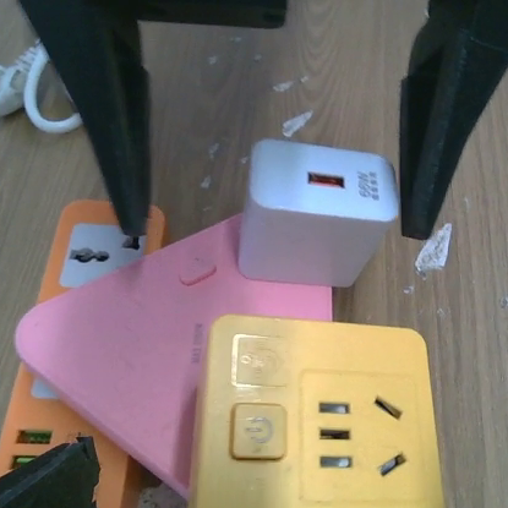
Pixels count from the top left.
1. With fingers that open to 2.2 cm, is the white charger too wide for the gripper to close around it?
Yep.
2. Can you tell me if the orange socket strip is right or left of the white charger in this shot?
Left.
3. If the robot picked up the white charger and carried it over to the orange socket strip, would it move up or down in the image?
Down.
